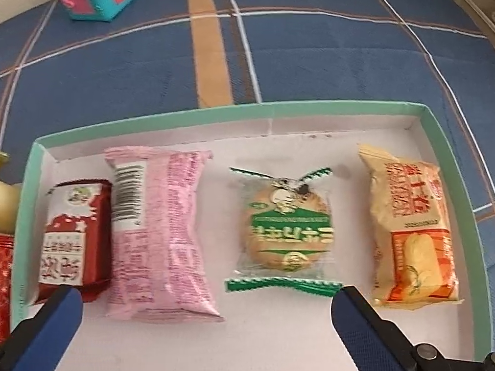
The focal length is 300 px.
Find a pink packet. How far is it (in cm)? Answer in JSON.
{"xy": [154, 241], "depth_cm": 14.5}
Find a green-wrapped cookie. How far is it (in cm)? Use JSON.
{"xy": [289, 231], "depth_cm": 15.7}
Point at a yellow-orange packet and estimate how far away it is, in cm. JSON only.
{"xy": [412, 231], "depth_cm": 14.0}
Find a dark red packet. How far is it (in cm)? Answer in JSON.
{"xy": [74, 241], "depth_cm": 16.4}
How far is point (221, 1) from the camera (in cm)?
27.3
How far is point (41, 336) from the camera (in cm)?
7.0
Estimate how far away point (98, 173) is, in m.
0.206
